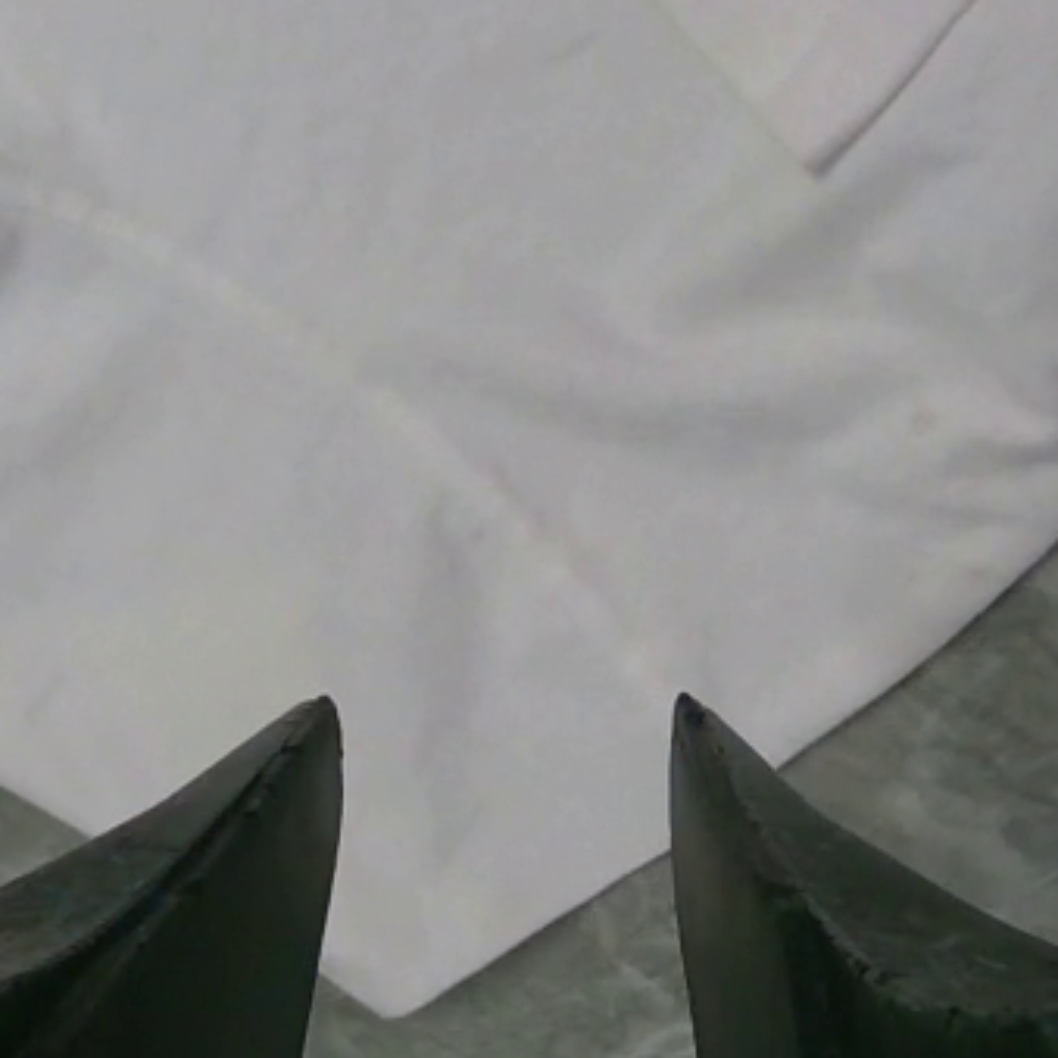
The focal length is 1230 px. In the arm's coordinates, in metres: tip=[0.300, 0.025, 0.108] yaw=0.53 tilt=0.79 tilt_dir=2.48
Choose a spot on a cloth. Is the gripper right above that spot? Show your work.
Cloth: pixel (376, 329)
Going straight down, the gripper lands at: (696, 600)
Error right in the image ≈ -0.068 m
Error up in the image ≈ 0.052 m
Image right, in the arm's axes = (cos(yaw), sin(yaw)) = (cos(0.53), sin(0.53)) = (0.863, 0.506)
Image up, in the arm's axes = (-sin(yaw), cos(yaw)) = (-0.506, 0.863)
Move = error right · image right + error up · image up = -0.068 · (0.863, 0.506) + 0.052 · (-0.506, 0.863) = (-0.085, 0.010) m
Goal = tip + move = (0.300, 0.025) + (-0.085, 0.010) = (0.215, 0.035) m
Length of the move = √((-0.085)² + 0.010²) = 0.086 m
Lined up (within 0.02 m)? 0.086 ≥ 0.02, so no
